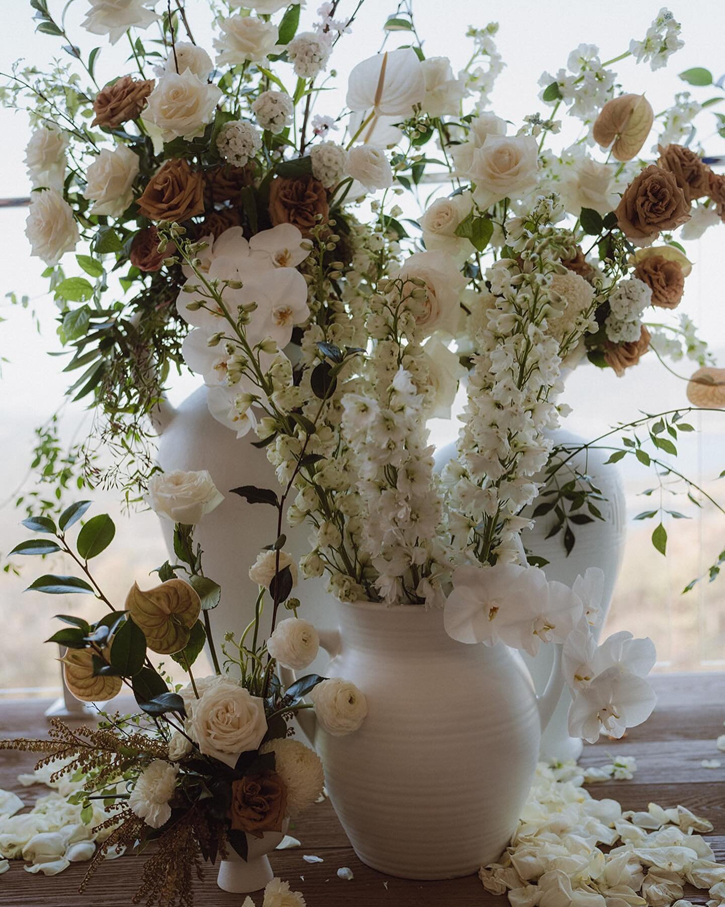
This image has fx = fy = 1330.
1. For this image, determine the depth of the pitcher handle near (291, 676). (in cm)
135.8cm.
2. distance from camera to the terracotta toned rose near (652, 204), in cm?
136.5cm.
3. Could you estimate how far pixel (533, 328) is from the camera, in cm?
116.7cm.
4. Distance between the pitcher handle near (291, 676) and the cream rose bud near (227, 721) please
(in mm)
134mm.
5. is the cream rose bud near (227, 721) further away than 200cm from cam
No.
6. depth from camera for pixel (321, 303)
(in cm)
132.5cm.
